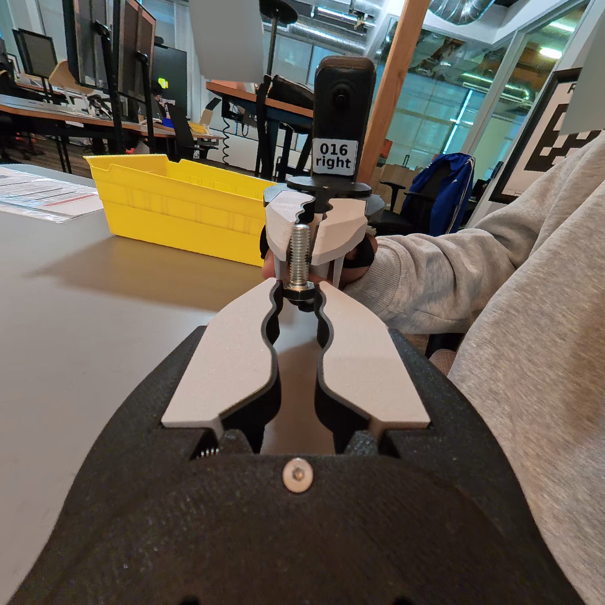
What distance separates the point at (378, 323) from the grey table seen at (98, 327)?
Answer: Roughly 25.2 cm in a straight line.
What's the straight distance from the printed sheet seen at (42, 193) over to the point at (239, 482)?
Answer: roughly 67.4 cm
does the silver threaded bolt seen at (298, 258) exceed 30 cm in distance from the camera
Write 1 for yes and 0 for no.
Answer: 0
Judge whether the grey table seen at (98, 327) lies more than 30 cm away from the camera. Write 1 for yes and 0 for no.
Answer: 0
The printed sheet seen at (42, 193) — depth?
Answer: I'd say 47.0 cm.
